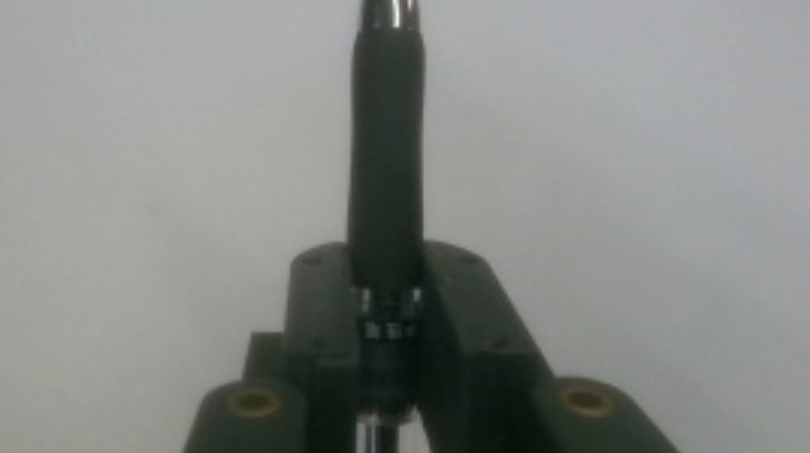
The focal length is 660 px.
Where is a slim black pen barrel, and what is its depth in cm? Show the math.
Location: (385, 206)
Edge pixels: (385, 31), (385, 291)
Size in pixels = 291 − 31 = 260 px
True size ≈ 3.9 cm
Distance = focal length × true size / size in pixels = 660 × 3.9 / 260 = 9.9 cm
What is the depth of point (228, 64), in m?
0.23
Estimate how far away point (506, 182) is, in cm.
20.5
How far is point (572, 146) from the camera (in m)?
0.21
